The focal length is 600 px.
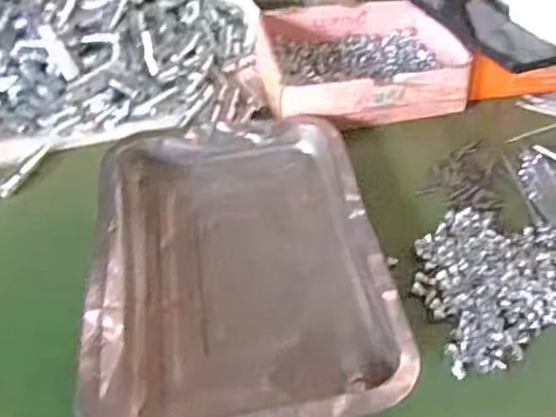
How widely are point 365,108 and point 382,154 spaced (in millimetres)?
42

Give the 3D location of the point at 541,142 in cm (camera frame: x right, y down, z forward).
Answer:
(23.5, -5.9, 51.0)

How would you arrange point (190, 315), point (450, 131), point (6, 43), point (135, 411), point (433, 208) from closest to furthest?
point (135, 411), point (190, 315), point (433, 208), point (450, 131), point (6, 43)

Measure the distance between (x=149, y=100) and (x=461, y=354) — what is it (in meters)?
0.35

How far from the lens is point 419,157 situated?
1.644 ft

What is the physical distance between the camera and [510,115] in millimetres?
538

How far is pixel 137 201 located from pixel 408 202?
0.679ft

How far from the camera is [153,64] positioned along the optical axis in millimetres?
574

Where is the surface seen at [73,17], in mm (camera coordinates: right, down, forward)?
(-190, -181, 584)

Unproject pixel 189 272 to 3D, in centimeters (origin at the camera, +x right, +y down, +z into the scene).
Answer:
(-6.1, 4.4, 43.6)

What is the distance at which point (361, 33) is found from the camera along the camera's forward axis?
60.4 cm

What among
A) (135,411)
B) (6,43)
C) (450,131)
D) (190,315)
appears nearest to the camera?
(135,411)

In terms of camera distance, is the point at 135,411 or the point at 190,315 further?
the point at 190,315

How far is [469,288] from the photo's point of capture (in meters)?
0.41

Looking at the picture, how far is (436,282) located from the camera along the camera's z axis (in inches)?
16.28

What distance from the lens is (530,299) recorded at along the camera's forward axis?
1.307ft

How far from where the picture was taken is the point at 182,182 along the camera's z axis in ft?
1.58

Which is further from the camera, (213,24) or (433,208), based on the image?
(213,24)

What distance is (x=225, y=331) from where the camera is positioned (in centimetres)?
40.2

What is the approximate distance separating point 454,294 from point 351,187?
0.354 feet

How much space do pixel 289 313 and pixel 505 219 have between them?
18.4 cm

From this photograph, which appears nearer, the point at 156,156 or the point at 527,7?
the point at 156,156

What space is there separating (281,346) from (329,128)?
186 millimetres
